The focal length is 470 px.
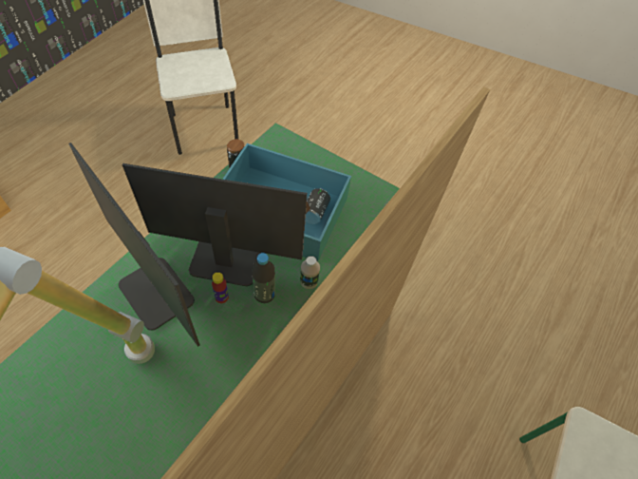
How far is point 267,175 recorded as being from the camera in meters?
1.766

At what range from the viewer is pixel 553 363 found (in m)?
2.374

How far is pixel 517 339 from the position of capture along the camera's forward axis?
243.1 centimetres

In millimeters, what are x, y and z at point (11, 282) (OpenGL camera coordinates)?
(-497, -70, -721)

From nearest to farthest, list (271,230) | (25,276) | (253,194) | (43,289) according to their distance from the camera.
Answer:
(25,276) < (43,289) < (253,194) < (271,230)

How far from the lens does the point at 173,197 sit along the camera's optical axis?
1302 mm

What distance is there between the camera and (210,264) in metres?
1.517

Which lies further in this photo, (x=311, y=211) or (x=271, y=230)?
(x=311, y=211)

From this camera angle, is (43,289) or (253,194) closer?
(43,289)

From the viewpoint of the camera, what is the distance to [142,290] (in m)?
1.445

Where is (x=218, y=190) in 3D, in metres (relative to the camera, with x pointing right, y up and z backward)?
(-0.272, 0.132, -1.246)

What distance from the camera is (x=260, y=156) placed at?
67.38 inches

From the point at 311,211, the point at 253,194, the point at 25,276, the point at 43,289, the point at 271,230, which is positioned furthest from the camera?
the point at 311,211

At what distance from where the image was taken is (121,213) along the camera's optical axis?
108.4 cm

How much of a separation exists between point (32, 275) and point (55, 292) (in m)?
0.096

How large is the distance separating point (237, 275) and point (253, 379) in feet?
2.336

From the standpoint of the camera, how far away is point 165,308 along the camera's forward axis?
4.645 ft

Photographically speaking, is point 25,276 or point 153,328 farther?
point 153,328

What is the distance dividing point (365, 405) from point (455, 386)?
442 millimetres

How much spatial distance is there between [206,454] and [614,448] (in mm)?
1563

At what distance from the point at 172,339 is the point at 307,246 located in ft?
1.661

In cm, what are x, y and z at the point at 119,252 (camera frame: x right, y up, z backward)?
(-112.1, -7.1, -254.5)

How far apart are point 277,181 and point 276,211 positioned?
49.5 centimetres
